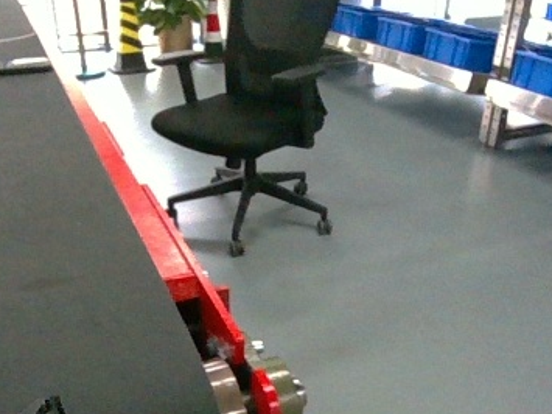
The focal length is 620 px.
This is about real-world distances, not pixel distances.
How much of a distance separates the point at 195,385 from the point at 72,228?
0.282 m

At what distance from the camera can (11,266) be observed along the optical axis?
0.558m

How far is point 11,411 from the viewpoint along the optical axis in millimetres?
390

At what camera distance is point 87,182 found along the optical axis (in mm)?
752

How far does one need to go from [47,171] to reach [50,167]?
13 millimetres

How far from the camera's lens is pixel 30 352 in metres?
0.444

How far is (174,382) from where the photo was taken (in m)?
0.424

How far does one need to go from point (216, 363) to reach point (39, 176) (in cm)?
42.3

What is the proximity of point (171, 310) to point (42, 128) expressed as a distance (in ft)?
1.771

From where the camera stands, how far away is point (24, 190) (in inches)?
28.48

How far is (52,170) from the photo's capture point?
0.781 metres

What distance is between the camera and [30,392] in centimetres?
40.6

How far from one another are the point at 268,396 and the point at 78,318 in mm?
174

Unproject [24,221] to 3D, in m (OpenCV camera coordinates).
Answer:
(-0.265, 0.016, 0.648)

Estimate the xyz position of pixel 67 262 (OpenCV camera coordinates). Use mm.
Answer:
(-193, 52, 569)

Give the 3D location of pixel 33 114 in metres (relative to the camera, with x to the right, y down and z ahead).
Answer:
(-0.380, -0.143, 0.980)

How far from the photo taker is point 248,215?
2469mm

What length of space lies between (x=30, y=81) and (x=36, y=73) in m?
0.068
